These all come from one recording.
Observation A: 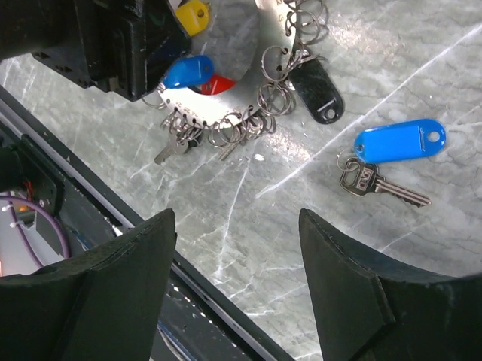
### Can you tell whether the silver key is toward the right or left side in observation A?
Right.

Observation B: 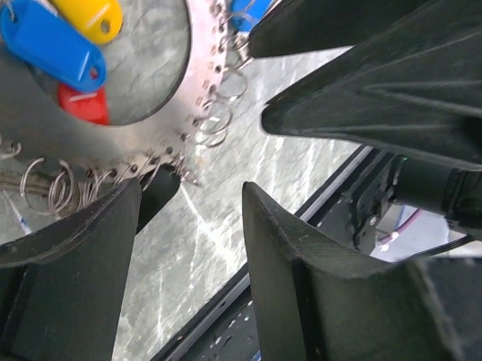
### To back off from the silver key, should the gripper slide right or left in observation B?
Right.

